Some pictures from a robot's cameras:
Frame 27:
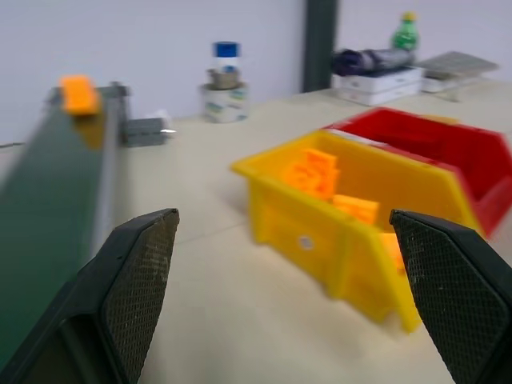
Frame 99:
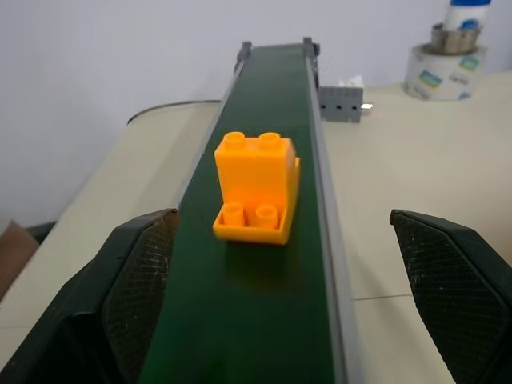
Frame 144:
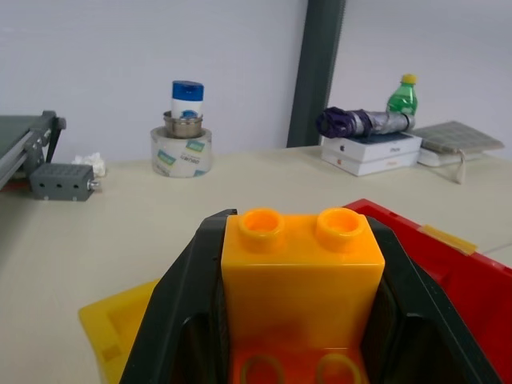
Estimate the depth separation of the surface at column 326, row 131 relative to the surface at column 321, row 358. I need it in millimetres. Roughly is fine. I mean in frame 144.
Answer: Estimated 473 millimetres.
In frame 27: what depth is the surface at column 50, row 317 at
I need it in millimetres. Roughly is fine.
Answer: Its depth is about 56 millimetres.
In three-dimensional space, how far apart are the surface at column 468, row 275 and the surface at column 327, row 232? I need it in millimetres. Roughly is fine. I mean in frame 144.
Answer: Close to 208 millimetres.
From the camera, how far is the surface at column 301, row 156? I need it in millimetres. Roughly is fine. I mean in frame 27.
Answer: 314 millimetres or so.
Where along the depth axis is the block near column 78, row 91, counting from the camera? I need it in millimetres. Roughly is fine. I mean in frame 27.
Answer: I'd estimate 428 millimetres.
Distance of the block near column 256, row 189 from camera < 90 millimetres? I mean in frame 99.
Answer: nope
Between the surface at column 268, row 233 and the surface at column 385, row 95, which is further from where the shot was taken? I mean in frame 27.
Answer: It would be the surface at column 385, row 95.
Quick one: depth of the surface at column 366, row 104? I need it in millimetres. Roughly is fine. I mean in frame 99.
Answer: Its depth is about 407 millimetres.
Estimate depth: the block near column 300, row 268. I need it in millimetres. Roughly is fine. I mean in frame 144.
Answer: I'd estimate 64 millimetres.
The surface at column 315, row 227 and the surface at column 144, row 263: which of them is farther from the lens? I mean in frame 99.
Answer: That's the surface at column 315, row 227.
